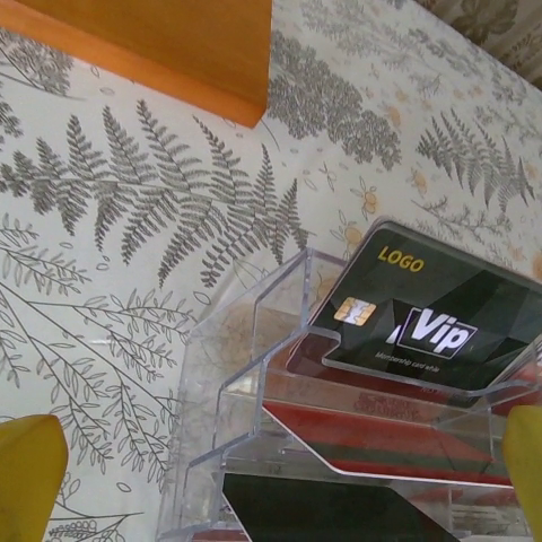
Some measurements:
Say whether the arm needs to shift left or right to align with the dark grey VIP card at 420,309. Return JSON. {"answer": "right"}
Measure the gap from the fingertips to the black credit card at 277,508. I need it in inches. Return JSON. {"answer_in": 2.8}
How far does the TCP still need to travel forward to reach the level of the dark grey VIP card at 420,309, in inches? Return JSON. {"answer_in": 1.9}
